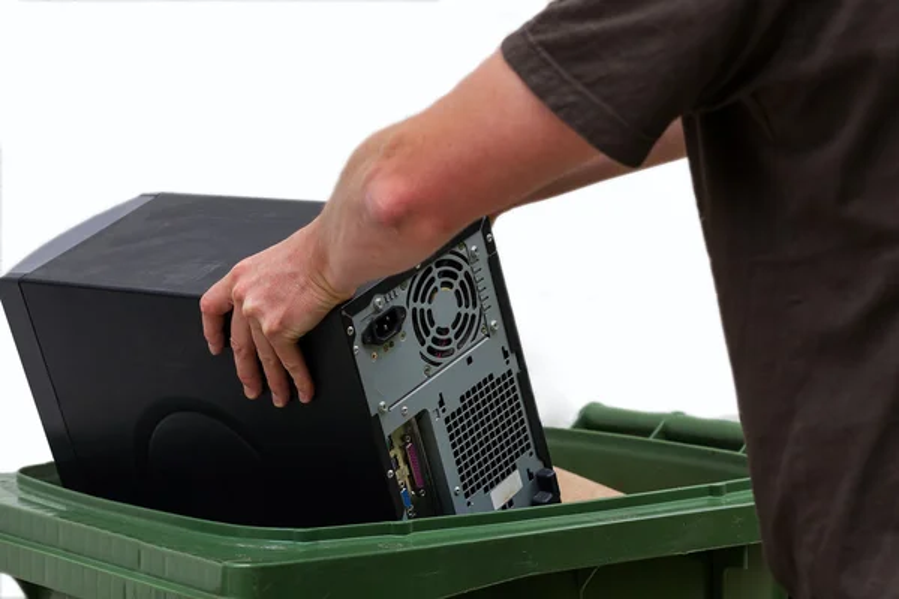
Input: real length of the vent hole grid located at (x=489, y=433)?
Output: About 0.10 m
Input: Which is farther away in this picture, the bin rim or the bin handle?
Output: The bin handle
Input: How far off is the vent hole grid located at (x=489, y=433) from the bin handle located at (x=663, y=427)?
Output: About 0.37 m
